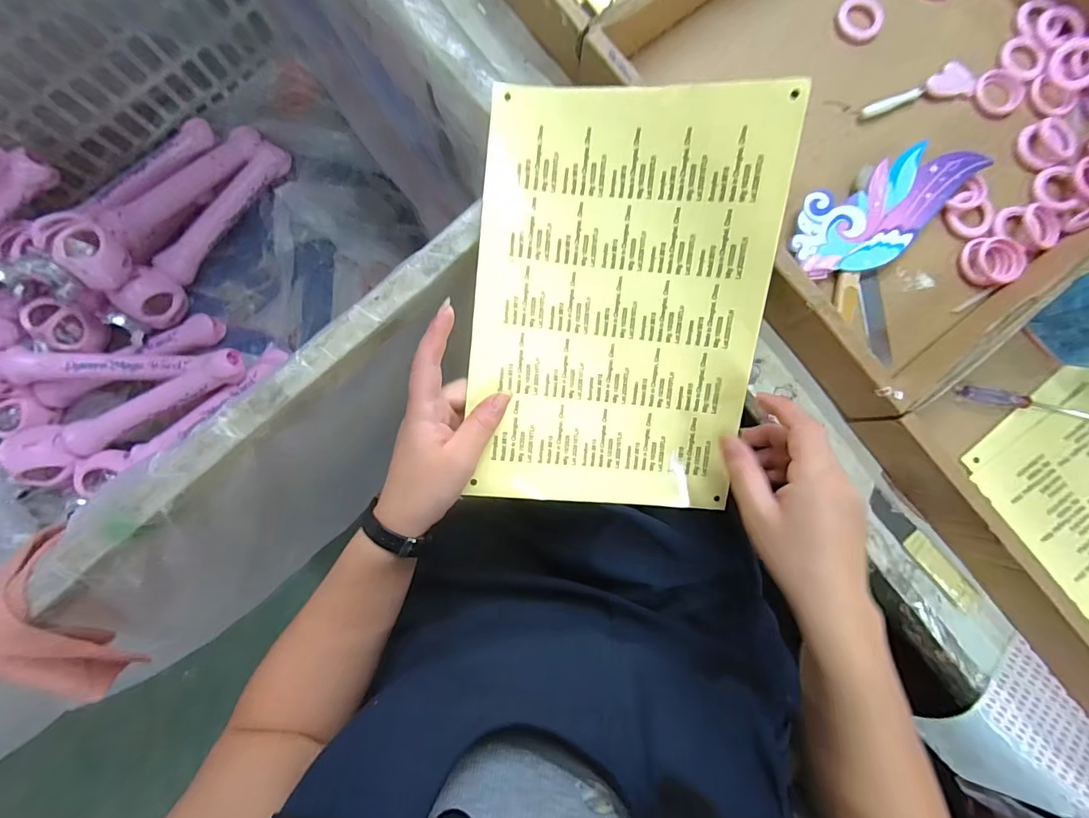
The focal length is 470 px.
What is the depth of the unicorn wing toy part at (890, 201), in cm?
36.7
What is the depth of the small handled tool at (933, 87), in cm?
38.4
